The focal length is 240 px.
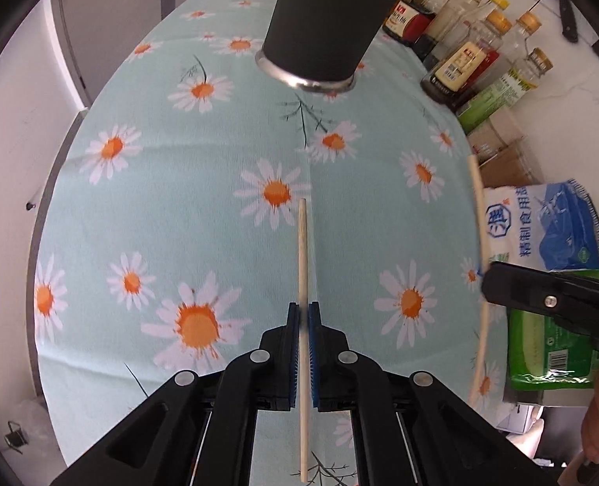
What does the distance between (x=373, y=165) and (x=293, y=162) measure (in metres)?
0.074

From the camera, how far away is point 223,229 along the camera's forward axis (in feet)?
0.500

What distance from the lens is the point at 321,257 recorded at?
16.4 centimetres

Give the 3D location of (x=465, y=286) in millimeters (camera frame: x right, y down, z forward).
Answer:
(161, 42, 193)

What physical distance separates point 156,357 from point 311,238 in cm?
13.0

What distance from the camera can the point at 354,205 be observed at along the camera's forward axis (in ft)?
0.600

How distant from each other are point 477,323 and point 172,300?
269mm

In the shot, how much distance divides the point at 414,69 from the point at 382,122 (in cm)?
22.1

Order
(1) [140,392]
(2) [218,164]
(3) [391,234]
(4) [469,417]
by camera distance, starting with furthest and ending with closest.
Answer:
(3) [391,234], (2) [218,164], (1) [140,392], (4) [469,417]

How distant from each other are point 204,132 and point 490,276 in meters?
0.215

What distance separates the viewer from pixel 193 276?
13.9 cm

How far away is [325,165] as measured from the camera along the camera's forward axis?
18.7 cm

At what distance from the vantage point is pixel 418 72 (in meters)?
0.305

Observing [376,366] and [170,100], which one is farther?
[170,100]

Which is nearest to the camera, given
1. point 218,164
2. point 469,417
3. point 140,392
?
point 469,417

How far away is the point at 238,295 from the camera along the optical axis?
143mm

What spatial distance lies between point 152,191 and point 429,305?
0.761ft

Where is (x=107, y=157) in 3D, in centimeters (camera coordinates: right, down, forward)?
(-15.7, -7.1, 14.2)

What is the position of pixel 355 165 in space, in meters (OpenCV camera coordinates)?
(0.048, -0.066, 0.195)

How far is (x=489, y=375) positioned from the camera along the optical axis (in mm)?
175

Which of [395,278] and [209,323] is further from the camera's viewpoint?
[395,278]

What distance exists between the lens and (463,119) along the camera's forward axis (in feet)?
0.874

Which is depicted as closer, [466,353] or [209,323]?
[209,323]
